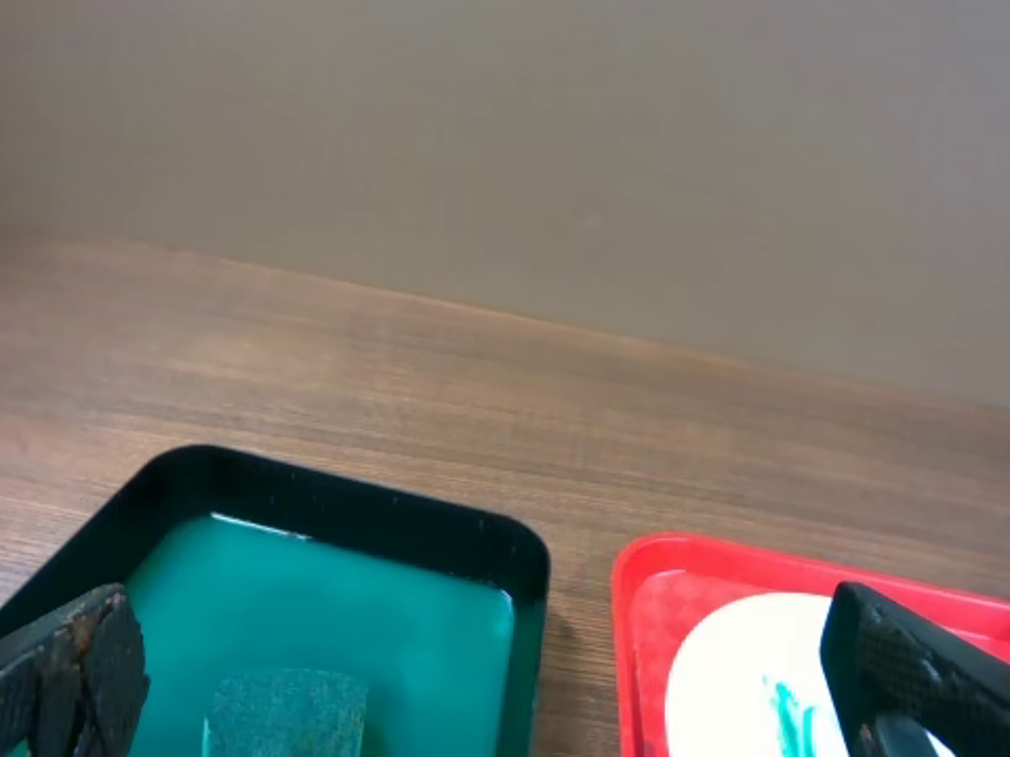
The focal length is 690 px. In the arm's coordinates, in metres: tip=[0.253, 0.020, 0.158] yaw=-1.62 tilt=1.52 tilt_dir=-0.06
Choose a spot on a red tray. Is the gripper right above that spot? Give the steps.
Red tray: pixel (682, 575)
Where the gripper would land: below the picture
Offset right in the picture ≈ 0.133 m
Offset up in the picture ≈ 0.195 m
Picture right, in the arm's axes = (cos(yaw), sin(yaw)) = (cos(-1.62), sin(-1.62)) = (-0.049, -0.999)
Picture up, in the arm's axes = (-sin(yaw), cos(yaw)) = (0.999, -0.049)
Move = offset right × picture right + offset up × picture up = 0.133 × (-0.049, -0.999) + 0.195 × (0.999, -0.049) = (0.188, -0.142) m
New position = tip + move = (0.253, 0.020) + (0.188, -0.142) = (0.441, -0.122) m
Length of the move = √(0.188² + (-0.142)²) = 0.236 m
Lined up (within 0.02 m)? 0.236 ≥ 0.02, so no
